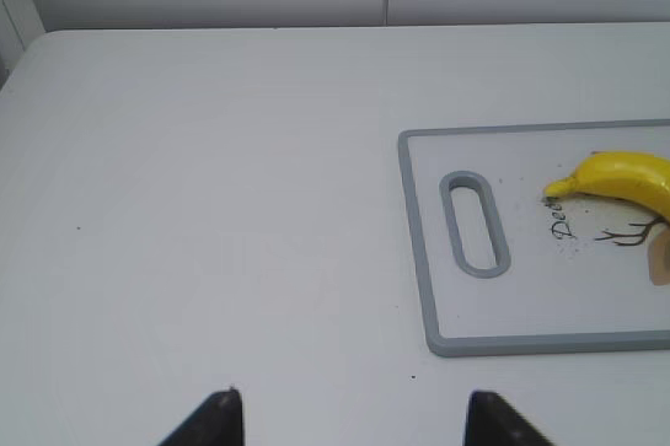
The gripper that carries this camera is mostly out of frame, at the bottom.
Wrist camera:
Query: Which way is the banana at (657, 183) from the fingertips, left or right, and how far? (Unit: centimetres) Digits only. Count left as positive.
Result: -22.2
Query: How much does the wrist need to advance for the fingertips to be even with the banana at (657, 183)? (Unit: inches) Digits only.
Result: 13.2
